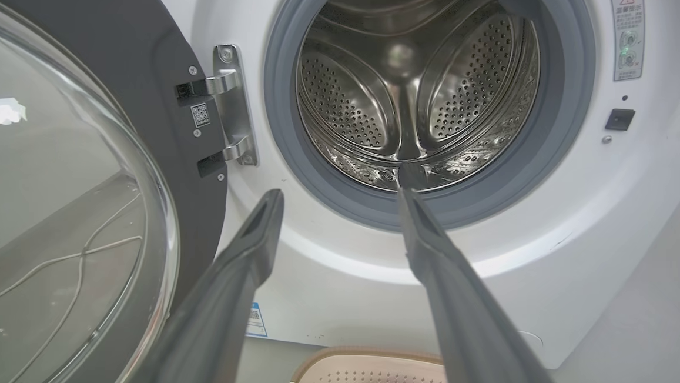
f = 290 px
<question>Which one is more distant from the lens: pixel (514, 219) or the basket @ (354, 376)?</question>
<answer>basket @ (354, 376)</answer>
<question>Estimate depth: pixel (636, 370). Measure in centimeters. Just the number.</question>
<answer>50.8</answer>
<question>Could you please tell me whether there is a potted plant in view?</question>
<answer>No, there is no potted plant in view.</answer>
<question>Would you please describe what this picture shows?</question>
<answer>Two dark gripper fingers reach towards a white front-loading washing machine with its round door open to the left, showing a shiny metal drum, with part of a light-coloured basket below.</answer>
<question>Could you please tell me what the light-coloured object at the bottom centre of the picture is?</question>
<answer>A basket with small holes</answer>
<question>Taking depth into account, what's the distance between the basket @ (354, 376) and pixel (338, 225) (centimeters)? Just the number.</question>
<answer>24.0</answer>
